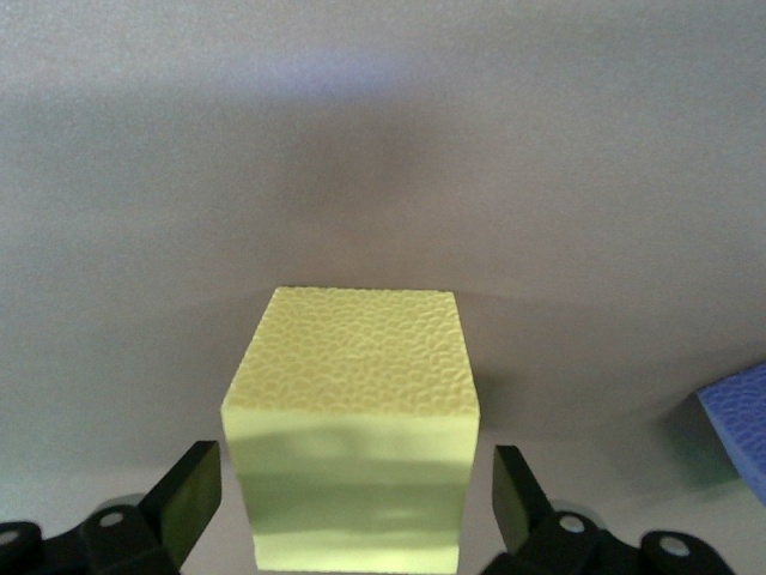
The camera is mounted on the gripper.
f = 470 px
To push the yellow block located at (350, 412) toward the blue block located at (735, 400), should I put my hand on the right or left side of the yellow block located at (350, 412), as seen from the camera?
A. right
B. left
B.
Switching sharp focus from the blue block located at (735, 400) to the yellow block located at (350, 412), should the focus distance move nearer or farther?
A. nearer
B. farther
A.
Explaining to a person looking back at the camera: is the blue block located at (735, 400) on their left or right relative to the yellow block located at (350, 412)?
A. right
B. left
B.
